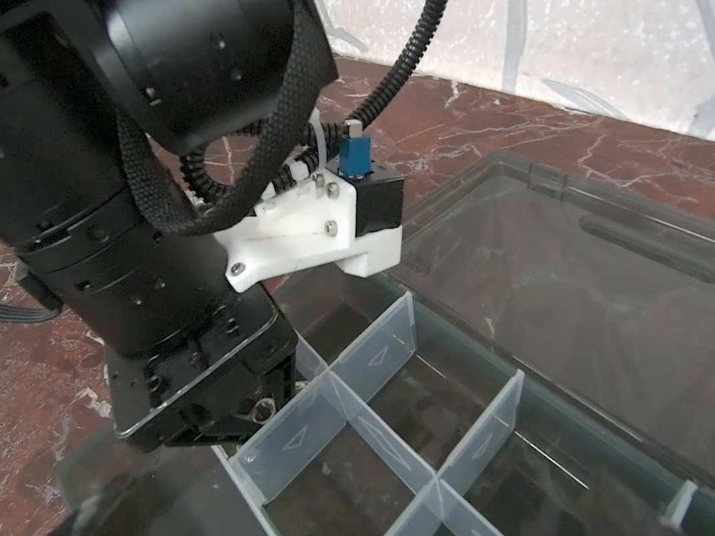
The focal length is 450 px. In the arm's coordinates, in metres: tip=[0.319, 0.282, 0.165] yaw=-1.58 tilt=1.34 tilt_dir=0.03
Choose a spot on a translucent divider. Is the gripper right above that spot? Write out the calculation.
Translucent divider: pixel (384, 347)
Where the gripper would land: below the image
Offset right in the image ≈ 0.000 m
Offset up in the image ≈ 0.125 m
Image right, in the arm's axes = (cos(yaw), sin(yaw)) = (cos(-1.58), sin(-1.58)) = (-0.009, -1.000)
Image up, in the arm's axes = (-sin(yaw), cos(yaw)) = (1.000, -0.009)
Move = offset right × image right + offset up × image up = 0.000 × (-0.009, -1.000) + 0.125 × (1.000, -0.009) = (0.125, -0.001) m
Goal = tip + move = (0.319, 0.282) + (0.125, -0.001) = (0.444, 0.281) m
Length of the move = √(0.125² + (-0.001)²) = 0.125 m
Lined up (within 0.02 m)? 0.125 ≥ 0.02, so no
